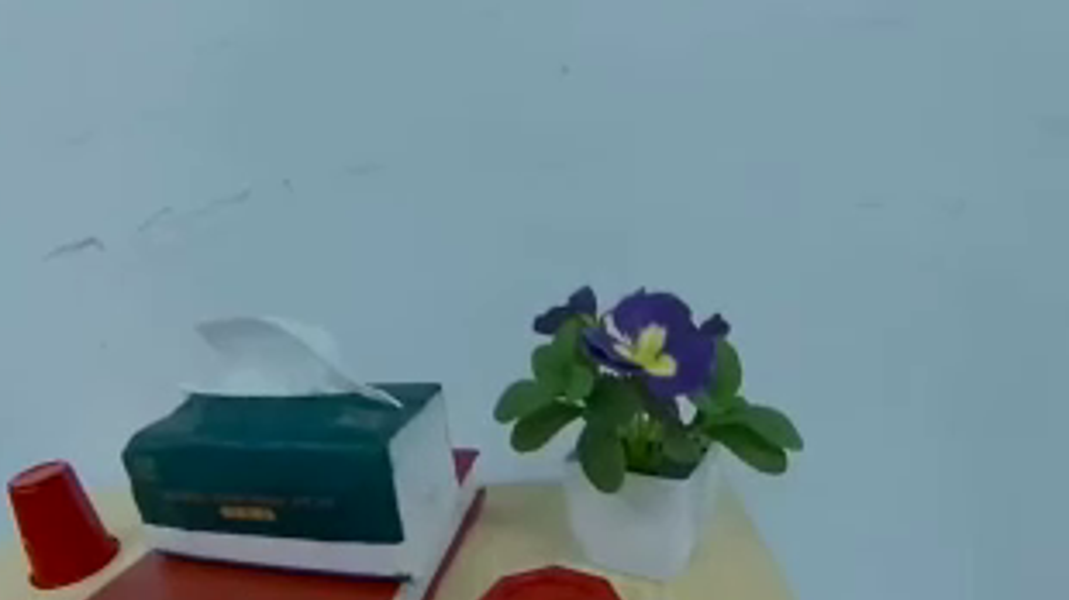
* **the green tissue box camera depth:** 21.2 cm
